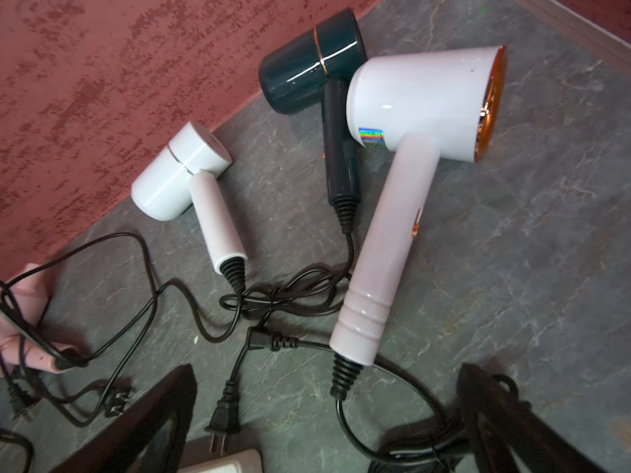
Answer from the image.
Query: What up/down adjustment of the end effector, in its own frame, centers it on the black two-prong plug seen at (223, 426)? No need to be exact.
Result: down: 16 cm
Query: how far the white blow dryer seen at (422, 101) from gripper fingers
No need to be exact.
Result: 18 cm
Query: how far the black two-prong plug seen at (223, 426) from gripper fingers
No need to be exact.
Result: 20 cm
